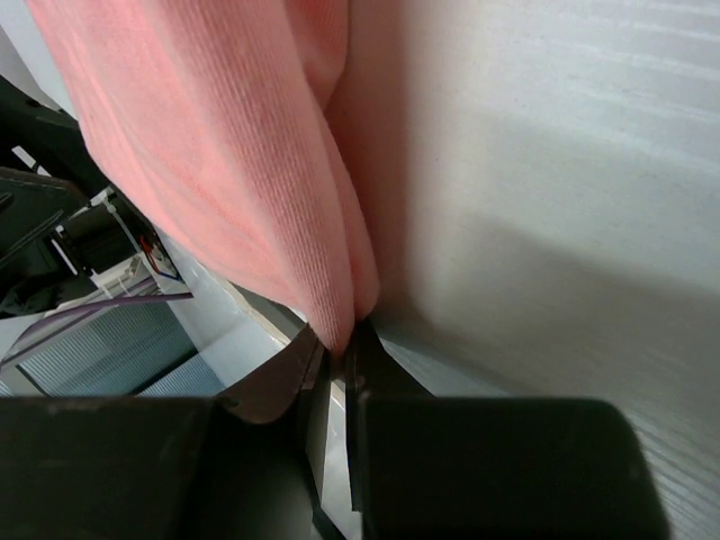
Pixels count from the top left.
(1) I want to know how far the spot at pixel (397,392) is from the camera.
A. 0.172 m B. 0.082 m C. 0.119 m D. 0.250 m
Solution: B.
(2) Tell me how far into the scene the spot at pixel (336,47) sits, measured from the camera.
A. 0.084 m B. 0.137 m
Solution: A.
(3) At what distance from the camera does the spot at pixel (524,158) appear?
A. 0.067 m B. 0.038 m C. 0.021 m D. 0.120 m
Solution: A.
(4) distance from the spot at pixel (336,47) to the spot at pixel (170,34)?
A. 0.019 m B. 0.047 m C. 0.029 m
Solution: C.
